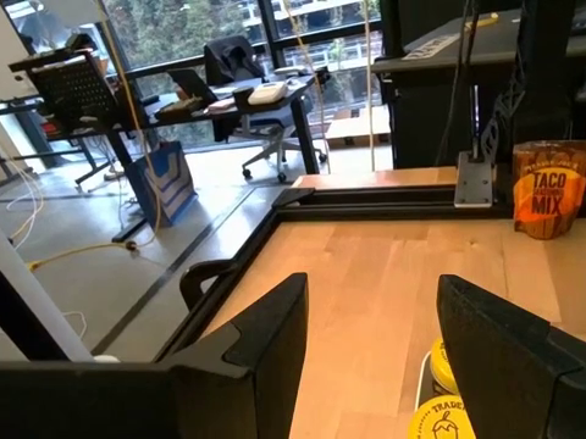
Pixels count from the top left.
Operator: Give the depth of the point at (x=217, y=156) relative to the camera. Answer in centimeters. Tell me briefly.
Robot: The point at (x=217, y=156) sits 361.7 centimeters from the camera.
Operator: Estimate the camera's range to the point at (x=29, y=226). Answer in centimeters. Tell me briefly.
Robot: The camera is separated from the point at (x=29, y=226) by 347.4 centimeters.
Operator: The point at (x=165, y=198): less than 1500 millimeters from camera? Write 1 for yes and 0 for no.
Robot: 0
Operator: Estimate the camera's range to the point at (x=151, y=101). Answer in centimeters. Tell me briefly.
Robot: The point at (x=151, y=101) is at a depth of 255.2 centimeters.
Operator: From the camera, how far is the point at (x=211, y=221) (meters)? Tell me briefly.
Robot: In this image, the depth of the point at (x=211, y=221) is roughly 2.771 meters.
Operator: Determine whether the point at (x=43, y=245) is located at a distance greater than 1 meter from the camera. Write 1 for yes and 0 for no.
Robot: 1
